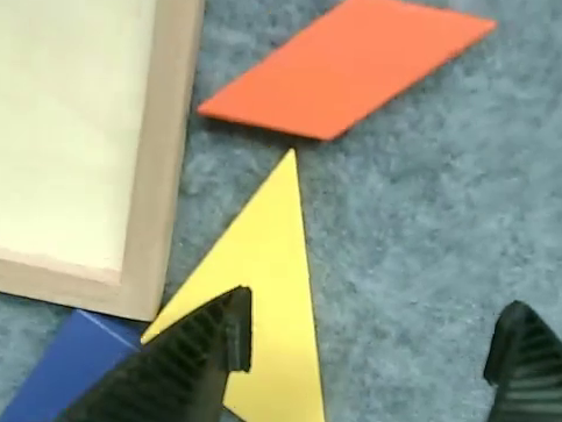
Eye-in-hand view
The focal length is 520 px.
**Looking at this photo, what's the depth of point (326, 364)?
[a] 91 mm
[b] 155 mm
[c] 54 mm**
b

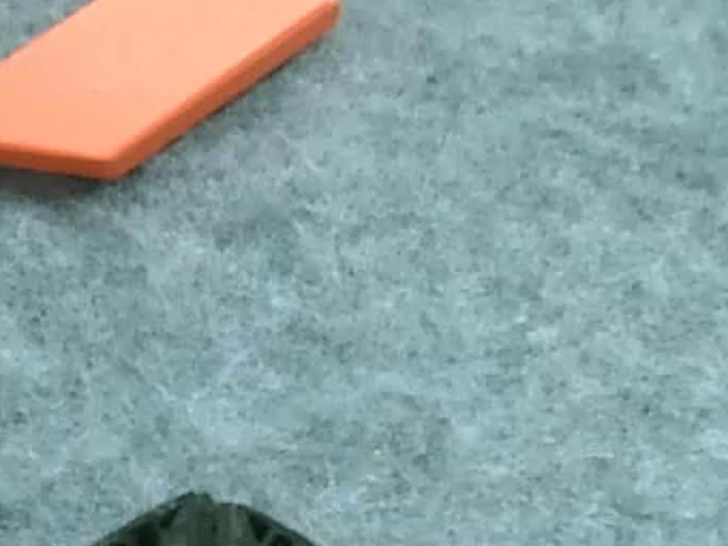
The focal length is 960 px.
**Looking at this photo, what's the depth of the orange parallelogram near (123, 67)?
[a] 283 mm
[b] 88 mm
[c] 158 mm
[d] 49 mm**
c

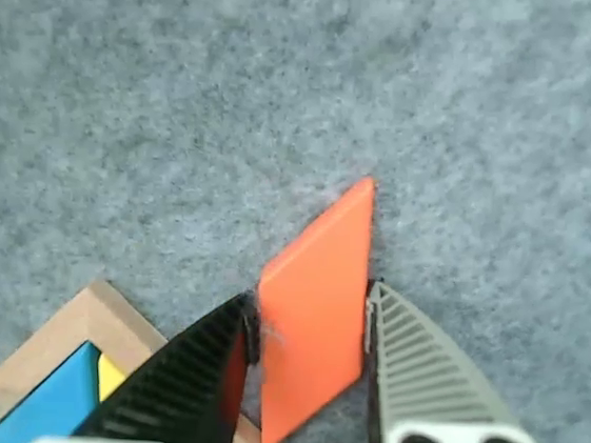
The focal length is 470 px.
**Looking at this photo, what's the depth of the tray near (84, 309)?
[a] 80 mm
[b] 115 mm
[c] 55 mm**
b

